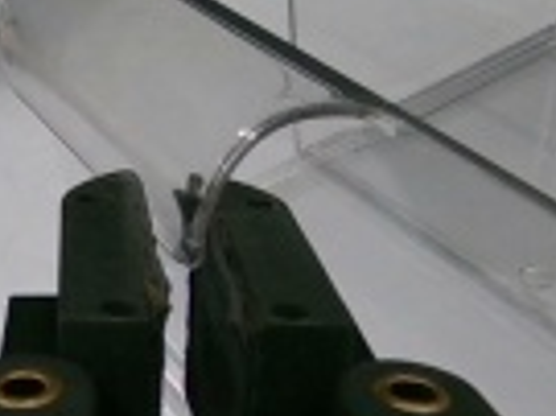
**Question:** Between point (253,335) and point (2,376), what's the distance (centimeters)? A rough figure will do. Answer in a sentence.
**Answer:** As the crow flies, point (253,335) to point (2,376) is 2cm.

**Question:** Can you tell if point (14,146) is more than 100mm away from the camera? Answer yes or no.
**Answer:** Yes

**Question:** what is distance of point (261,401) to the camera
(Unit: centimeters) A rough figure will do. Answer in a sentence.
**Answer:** Along the camera's viewing axis, point (261,401) is 8cm out.

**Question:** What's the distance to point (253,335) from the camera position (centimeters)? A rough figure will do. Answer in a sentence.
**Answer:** Point (253,335) lies at roughly 8cm from the camera.

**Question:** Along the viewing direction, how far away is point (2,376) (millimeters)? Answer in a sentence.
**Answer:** The range from the camera to point (2,376) is 70mm.

